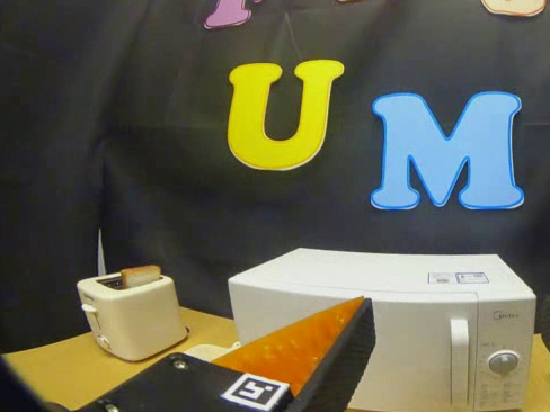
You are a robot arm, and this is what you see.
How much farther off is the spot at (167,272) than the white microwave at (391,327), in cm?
59.0 centimetres
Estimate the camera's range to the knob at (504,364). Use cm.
35.4 centimetres
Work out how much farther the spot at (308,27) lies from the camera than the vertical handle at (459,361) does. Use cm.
51.9 centimetres
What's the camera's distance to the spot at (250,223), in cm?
92.2 centimetres
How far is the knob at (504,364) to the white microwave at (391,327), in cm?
15.1 centimetres
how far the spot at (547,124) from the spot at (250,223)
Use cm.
74.8 centimetres
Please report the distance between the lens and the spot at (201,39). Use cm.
102.7 centimetres
